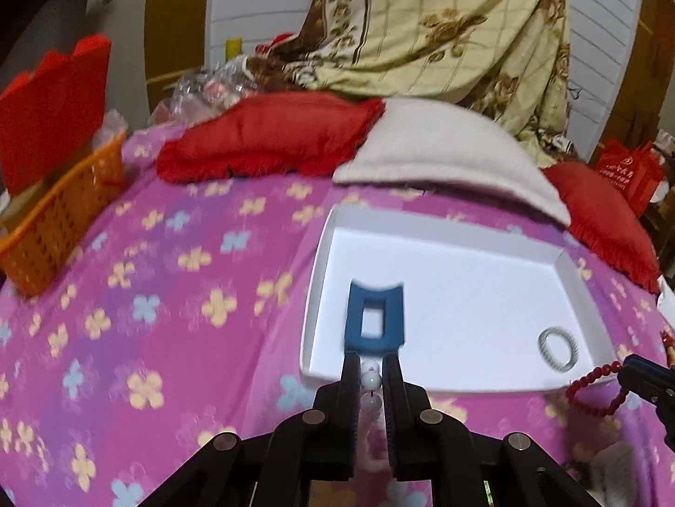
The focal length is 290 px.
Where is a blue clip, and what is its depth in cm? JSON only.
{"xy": [389, 301], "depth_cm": 24.4}
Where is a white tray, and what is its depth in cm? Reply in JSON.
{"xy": [482, 291], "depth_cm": 31.1}
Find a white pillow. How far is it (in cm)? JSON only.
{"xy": [420, 141], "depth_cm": 39.6}
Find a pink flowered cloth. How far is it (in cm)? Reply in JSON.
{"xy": [166, 337], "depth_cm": 21.8}
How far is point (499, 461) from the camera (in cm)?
6.0
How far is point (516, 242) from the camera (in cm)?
34.8
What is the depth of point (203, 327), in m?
0.234
